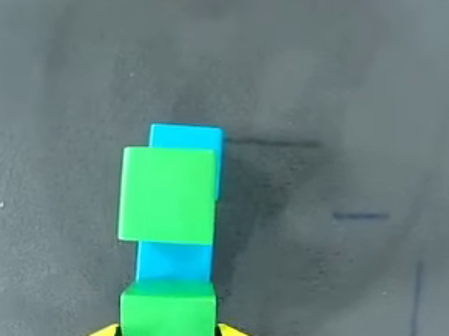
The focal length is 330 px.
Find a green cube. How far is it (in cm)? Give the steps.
Location: (167, 184)
Endpoints: (121, 193), (215, 197)
Size in the image = sqrt((215 - 121)^2 + (197 - 193)^2) = 94 px
Actual size ≈ 3.0 cm
Distance = focal length * actual size / size in the image = 330 * 3.0 / 94 = 10.5 cm
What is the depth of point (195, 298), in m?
0.095
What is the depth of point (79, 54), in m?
0.168
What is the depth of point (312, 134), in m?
0.157
